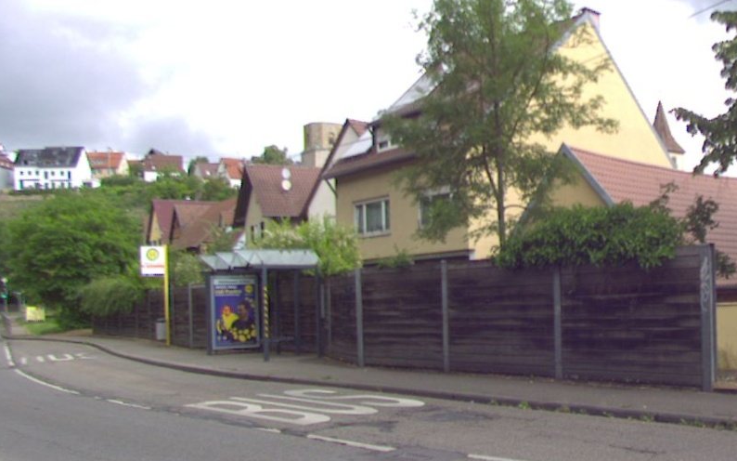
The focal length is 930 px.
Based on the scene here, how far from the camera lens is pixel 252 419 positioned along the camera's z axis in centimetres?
1372

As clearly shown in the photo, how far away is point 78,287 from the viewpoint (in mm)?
51883

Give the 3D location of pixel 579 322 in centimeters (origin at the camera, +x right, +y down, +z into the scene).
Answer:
(340, 143, 1461)

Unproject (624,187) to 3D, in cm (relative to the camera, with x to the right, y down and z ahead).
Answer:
(816, -139, 2895)

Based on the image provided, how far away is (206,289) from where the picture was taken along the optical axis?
30546mm

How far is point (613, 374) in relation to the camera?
45.8 ft

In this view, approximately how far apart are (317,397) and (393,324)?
3319 mm

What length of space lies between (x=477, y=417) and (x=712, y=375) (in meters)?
3.41

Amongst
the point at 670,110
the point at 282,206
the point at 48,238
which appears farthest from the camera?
the point at 282,206

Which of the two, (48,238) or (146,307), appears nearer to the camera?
(146,307)

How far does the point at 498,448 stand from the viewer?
9829 mm

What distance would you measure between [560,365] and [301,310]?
11941 mm

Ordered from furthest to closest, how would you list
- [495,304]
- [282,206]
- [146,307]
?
[282,206]
[146,307]
[495,304]

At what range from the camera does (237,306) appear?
27550 mm

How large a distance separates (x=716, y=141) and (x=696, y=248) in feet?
6.27

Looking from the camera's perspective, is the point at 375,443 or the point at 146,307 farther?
the point at 146,307

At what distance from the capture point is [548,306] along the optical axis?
15.2m

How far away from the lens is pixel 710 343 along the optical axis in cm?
1243

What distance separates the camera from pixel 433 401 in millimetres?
14249

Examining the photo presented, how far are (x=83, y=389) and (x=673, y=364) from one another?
13118 mm

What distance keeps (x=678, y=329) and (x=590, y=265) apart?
2000 millimetres

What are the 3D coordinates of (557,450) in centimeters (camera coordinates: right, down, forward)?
(194, 220, 931)

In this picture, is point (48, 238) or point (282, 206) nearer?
point (48, 238)
